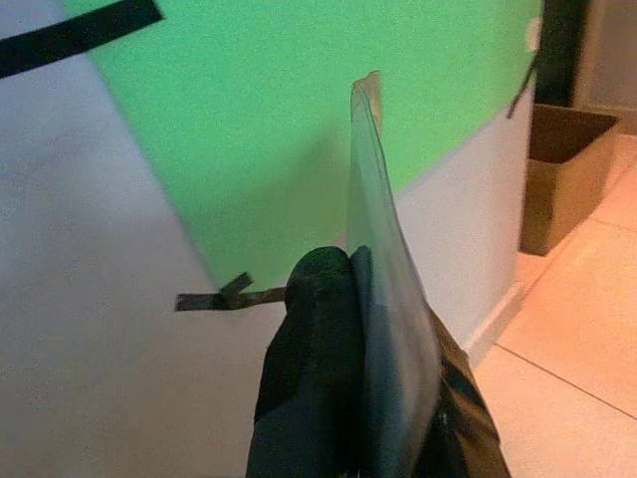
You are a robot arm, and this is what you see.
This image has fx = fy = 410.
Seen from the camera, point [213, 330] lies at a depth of 0.34 metres.
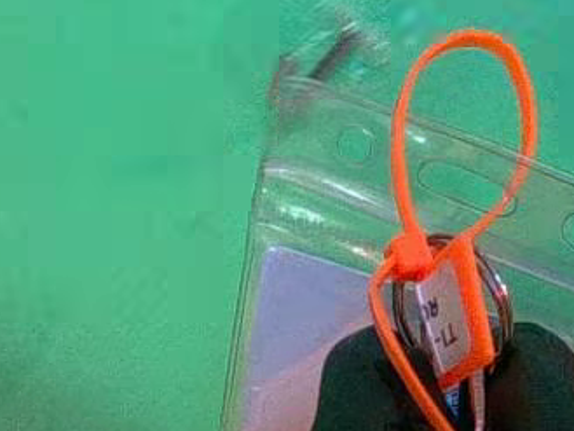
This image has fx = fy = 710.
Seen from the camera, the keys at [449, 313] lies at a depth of 0.08 metres.
